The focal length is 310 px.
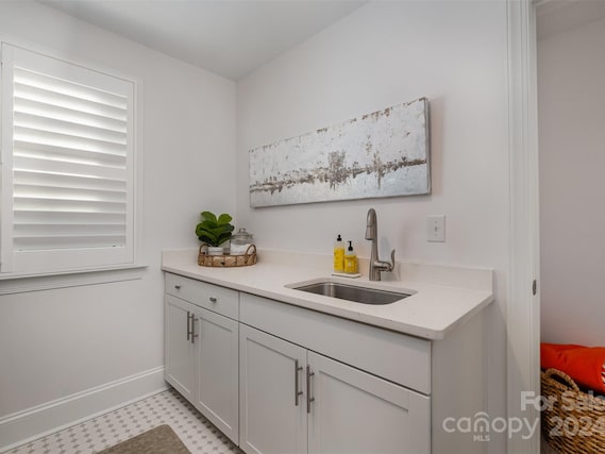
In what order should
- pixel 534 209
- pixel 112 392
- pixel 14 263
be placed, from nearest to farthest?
pixel 534 209, pixel 14 263, pixel 112 392

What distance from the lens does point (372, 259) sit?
1559 mm

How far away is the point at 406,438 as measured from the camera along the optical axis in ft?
3.07

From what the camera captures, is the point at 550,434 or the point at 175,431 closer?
the point at 550,434

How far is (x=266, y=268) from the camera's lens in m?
2.03

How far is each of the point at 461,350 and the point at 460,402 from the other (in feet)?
0.59

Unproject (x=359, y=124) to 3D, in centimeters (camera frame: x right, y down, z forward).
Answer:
(32, -57, 173)

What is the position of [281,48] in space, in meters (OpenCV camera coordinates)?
(-0.15, -1.27, 2.17)

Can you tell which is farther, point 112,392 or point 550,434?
point 112,392

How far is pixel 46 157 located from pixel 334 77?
5.69ft

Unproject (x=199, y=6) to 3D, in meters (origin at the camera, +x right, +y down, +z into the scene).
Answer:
(-0.59, -1.26, 1.73)

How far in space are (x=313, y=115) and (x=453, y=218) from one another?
3.62 ft

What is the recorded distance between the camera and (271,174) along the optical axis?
226 centimetres

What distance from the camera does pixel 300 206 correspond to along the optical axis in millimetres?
2101

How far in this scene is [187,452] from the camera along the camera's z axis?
1.52 m

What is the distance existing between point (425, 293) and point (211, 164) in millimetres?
1872

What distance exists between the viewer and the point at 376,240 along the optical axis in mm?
1583

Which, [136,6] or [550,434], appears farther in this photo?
[136,6]

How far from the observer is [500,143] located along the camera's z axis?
1319 mm

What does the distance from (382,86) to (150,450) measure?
225 centimetres

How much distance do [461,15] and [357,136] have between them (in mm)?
691

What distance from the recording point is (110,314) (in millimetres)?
1914

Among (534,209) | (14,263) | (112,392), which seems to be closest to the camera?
(534,209)
